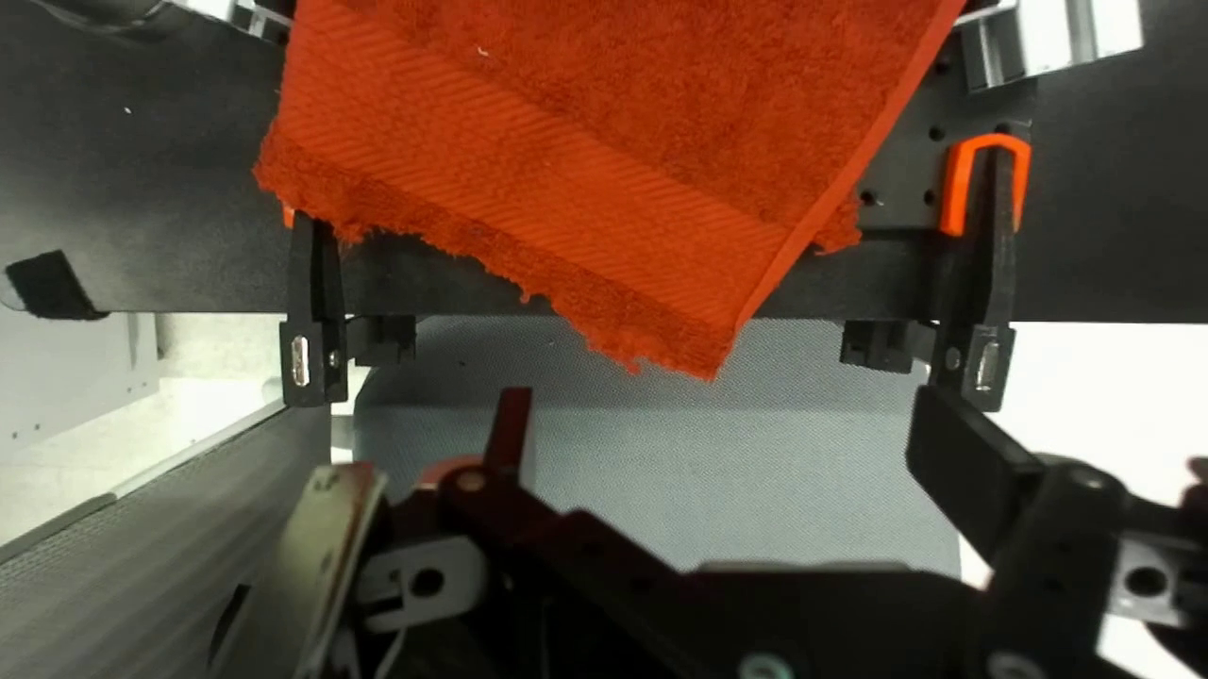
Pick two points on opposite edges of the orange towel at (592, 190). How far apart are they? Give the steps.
Actual size ≈ 22.4 cm
Edges: (264, 190), (853, 190)
Size in pixels = 853 - 264 = 589 px
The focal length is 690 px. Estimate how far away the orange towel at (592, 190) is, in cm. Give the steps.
Distance = focal length * actual size / size in pixels = 690 * 22.4 / 589 = 26.2 cm
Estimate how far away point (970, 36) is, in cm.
26.2
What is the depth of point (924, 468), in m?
0.154
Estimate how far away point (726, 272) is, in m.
0.286
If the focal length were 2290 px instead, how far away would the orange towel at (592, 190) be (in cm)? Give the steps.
Distance = focal length * actual size / size in pixels = 2290 * 22.4 / 589 = 87.1 cm
